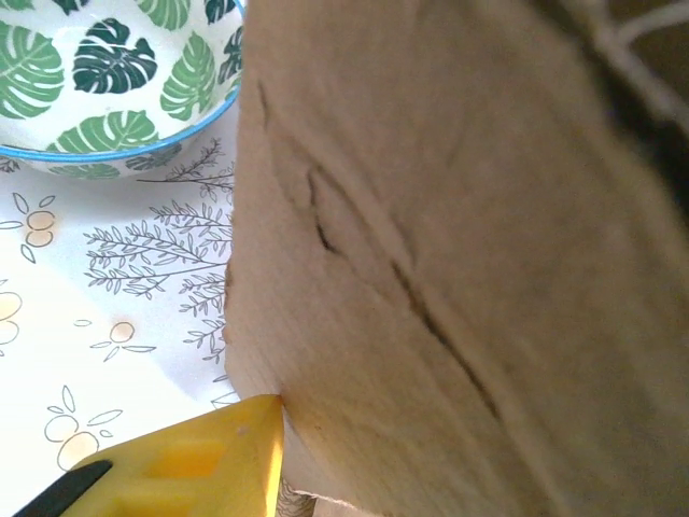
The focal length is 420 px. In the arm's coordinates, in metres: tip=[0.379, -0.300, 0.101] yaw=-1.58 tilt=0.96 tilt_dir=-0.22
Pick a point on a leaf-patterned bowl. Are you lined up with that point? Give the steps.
Leaf-patterned bowl: at (113, 83)
Going straight down, the gripper lands at: (296, 439)
Offset right in the picture ≈ -0.095 m
Offset up in the picture ≈ 0.149 m
Picture right, in the arm's axes = (cos(yaw), sin(yaw)) = (cos(-1.58), sin(-1.58)) = (-0.009, -1.000)
Picture up, in the arm's axes = (-sin(yaw), cos(yaw)) = (1.000, -0.009)
Move = offset right × picture right + offset up × picture up = -0.095 × (-0.009, -1.000) + 0.149 × (1.000, -0.009) = (0.150, 0.094) m
Goal = tip + move = (0.379, -0.300) + (0.150, 0.094) = (0.529, -0.206) m
Distance to move = √(0.150² + 0.094²) = 0.177 m
Lined up (within 0.02 m)? 0.177 ≥ 0.02, so no
